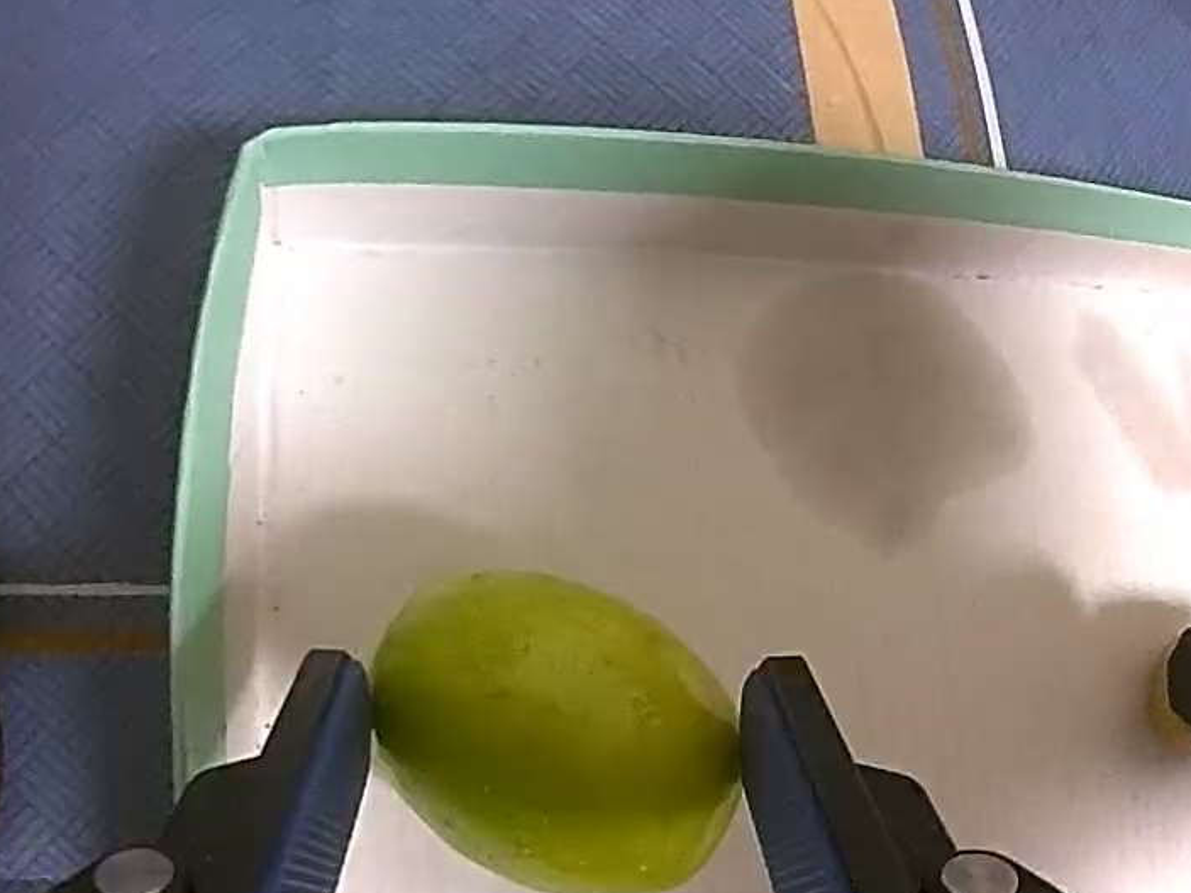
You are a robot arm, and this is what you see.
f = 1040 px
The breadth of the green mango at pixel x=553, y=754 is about 5 cm.
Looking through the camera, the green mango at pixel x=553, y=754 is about 11 cm away.
